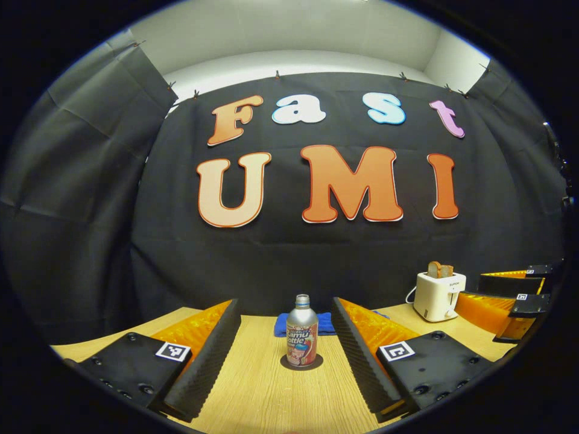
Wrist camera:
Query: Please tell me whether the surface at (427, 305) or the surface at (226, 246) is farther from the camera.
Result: the surface at (226, 246)
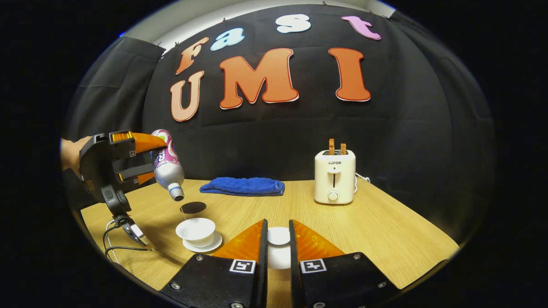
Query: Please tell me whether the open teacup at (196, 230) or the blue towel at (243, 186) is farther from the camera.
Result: the blue towel
